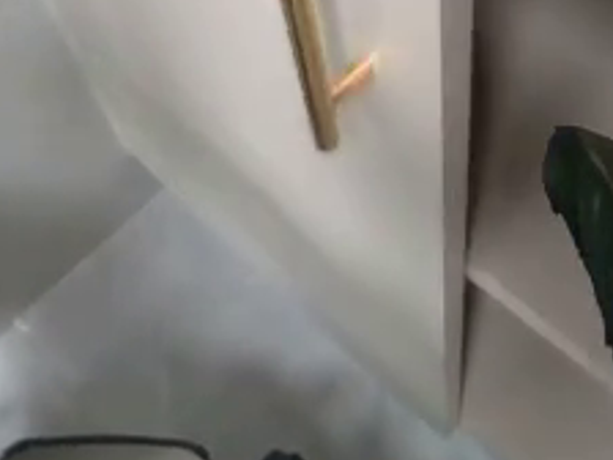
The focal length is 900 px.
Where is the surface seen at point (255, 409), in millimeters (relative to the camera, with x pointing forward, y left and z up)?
(931, 57, -184)

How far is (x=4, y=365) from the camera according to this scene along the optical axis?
1.020 m

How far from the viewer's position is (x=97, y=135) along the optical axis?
968mm

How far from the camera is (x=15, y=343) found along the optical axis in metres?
1.028

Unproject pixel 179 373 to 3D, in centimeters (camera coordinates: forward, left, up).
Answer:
(96.2, 14.2, -15.6)

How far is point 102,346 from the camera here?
0.997 metres

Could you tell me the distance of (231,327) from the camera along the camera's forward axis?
96.7cm

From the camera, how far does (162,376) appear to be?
0.967 meters

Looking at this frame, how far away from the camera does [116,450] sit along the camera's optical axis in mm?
681

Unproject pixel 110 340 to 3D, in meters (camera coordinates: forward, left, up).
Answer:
(0.997, 0.226, -0.127)

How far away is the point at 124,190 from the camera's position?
3.375 feet

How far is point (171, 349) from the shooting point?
97.5cm
